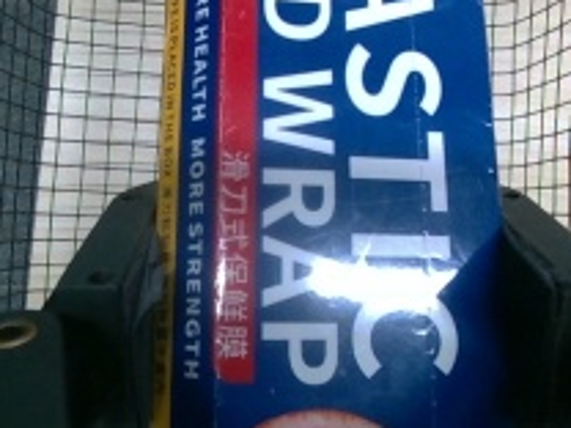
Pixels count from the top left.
I want to know how far the box at pixel column 350, row 187 is from the camera.
A. 0.18 m
B. 0.39 m
C. 0.08 m
C

What's the depth of the surface at column 509, row 48 in this frame?
A. 0.37 m
B. 0.77 m
C. 0.17 m
A

Is it more than 0.03 m from the camera to the surface at column 220, row 278?
A. Yes
B. No
A

What distance separates the surface at column 369, row 240 from the camera?
A. 0.06 m
B. 0.08 m
B

what is distance between the box at pixel column 350, row 187 and the surface at column 237, row 119
A. 0.03 m
B. 0.04 m
C. 0.02 m
D. 0.07 m
C

